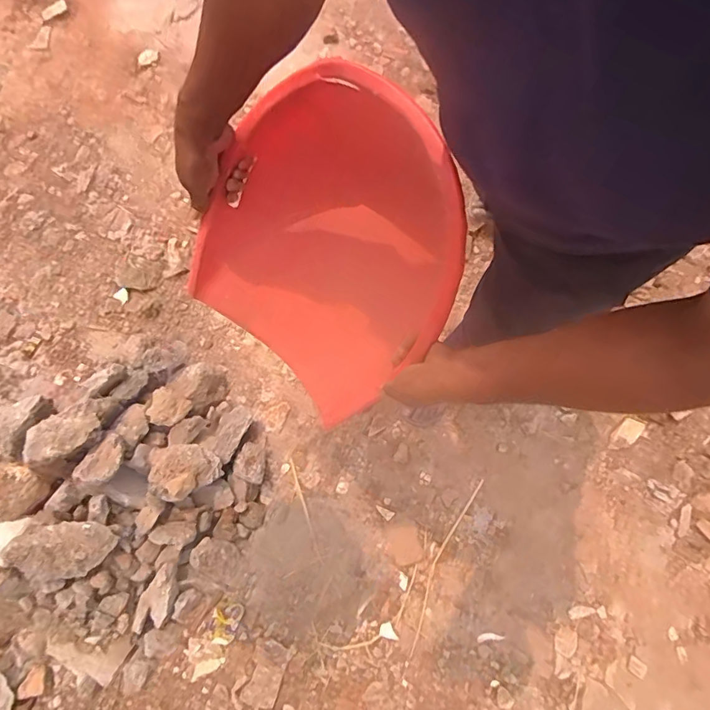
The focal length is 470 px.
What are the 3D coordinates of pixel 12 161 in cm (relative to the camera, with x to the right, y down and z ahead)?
(-128.2, -72.3, 177.5)

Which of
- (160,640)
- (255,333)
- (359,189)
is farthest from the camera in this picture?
(255,333)

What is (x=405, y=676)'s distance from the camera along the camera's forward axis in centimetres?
121.0

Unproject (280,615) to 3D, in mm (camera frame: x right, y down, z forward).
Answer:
(-196, 687, 1252)

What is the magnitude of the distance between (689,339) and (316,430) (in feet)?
3.73

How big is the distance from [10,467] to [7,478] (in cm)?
1.3

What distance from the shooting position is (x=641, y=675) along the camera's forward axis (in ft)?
3.83

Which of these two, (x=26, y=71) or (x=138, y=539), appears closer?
(x=138, y=539)

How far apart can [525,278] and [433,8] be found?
1.620ft

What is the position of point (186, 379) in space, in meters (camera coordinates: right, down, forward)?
(-0.227, 0.033, 0.640)

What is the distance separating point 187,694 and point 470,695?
2.336 feet

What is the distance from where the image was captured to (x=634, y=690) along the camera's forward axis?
3.815 feet

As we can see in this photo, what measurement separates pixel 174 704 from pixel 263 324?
1050mm

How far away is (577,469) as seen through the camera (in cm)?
128.9

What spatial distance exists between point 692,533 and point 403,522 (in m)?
0.75

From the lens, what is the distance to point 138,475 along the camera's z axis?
0.61 metres

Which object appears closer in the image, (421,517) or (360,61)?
(421,517)

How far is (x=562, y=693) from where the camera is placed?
1.17 m

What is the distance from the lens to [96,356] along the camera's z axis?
1501 millimetres

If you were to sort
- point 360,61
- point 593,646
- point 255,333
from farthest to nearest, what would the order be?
point 360,61, point 593,646, point 255,333

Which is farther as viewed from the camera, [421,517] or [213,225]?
[421,517]

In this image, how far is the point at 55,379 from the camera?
1486 millimetres

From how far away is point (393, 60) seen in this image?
5.631ft
